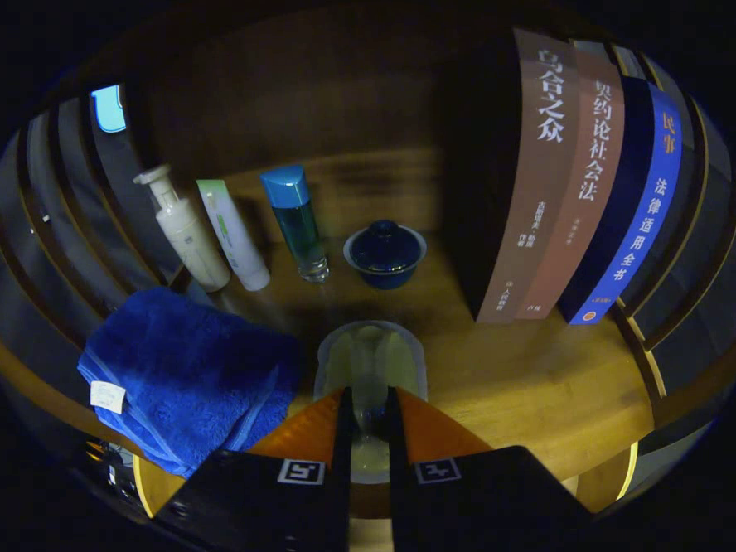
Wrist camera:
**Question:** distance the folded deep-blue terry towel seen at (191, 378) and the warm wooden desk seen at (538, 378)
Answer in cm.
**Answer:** About 26.5 cm apart.

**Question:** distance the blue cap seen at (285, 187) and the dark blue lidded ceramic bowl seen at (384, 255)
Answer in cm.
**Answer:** About 10.8 cm apart.

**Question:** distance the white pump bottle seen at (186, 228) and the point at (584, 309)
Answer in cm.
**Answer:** About 40.2 cm apart.

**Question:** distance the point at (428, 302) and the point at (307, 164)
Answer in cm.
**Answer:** About 21.5 cm apart.

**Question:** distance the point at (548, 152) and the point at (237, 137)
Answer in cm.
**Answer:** About 29.9 cm apart.

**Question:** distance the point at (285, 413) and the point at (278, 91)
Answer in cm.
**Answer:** About 34.4 cm apart.

